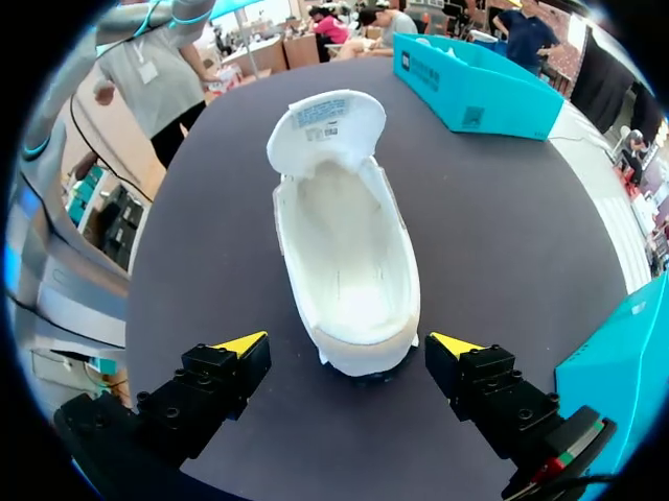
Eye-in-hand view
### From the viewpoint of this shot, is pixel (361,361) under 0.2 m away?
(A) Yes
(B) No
(A)

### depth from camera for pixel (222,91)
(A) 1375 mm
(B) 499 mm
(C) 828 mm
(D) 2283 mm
(A)

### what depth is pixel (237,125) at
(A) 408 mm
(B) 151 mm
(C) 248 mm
(A)

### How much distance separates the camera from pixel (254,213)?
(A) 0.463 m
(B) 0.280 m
(B)

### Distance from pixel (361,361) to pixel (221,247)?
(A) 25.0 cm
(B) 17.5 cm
(A)

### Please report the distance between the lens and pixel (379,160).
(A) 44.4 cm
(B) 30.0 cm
(B)

